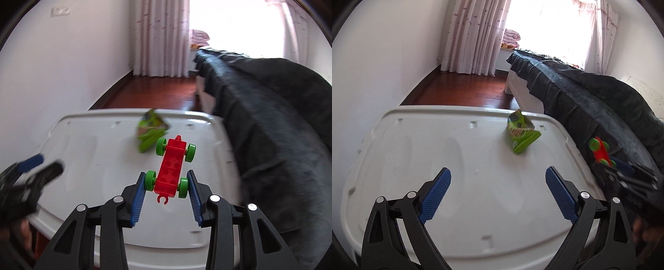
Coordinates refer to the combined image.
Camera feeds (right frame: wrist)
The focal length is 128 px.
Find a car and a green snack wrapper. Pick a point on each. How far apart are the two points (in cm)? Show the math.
Car: at (600, 152), depth ≈ 15.4 cm
Green snack wrapper: at (521, 135), depth ≈ 30.5 cm
Difference in the image plane ≈ 11.1 cm
Depth difference = 30.5 - 15.4 = 15.1 cm
Straight-line distance = √(difference in the image plane² + depth difference²) = √(11.1² + 15.1²) = 18.7 cm
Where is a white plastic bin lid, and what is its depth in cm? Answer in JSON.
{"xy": [460, 158], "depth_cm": 25.9}
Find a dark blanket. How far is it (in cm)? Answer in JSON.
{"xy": [591, 100], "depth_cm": 36.3}
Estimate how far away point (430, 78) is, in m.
1.293
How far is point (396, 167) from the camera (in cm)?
19.4
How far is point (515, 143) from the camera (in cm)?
30.4
